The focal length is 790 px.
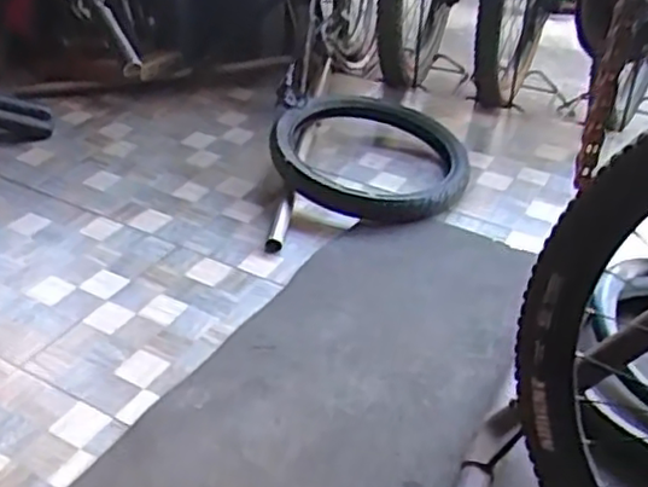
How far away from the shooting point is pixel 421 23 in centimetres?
247.3

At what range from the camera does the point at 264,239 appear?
1.60 m

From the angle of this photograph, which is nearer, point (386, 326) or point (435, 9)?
point (386, 326)

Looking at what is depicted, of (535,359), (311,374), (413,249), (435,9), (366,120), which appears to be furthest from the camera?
(435,9)

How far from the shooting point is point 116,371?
1.29 meters

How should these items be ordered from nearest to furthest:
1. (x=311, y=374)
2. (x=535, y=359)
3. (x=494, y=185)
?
1. (x=535, y=359)
2. (x=311, y=374)
3. (x=494, y=185)

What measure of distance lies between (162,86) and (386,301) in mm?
1113

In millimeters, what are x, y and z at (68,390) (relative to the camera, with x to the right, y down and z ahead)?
(-410, 236, 1258)

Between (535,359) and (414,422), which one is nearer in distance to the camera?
(535,359)

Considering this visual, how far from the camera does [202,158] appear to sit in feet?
6.33

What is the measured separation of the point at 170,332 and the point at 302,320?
229mm

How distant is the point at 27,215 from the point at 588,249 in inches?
49.21

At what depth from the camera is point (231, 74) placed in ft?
7.14

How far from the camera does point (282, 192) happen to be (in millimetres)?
1703

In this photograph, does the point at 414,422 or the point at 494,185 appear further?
the point at 494,185

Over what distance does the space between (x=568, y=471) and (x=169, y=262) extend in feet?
2.89

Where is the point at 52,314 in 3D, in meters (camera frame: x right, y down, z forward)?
(-0.485, 0.127, 1.404)

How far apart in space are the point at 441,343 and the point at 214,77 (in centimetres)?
123.7

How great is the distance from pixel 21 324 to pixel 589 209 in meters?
0.98

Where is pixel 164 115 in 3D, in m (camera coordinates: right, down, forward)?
(-0.432, -0.347, 2.136)

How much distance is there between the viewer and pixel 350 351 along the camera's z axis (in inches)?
51.59

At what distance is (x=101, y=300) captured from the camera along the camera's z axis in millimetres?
1452

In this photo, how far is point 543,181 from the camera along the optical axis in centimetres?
173.0
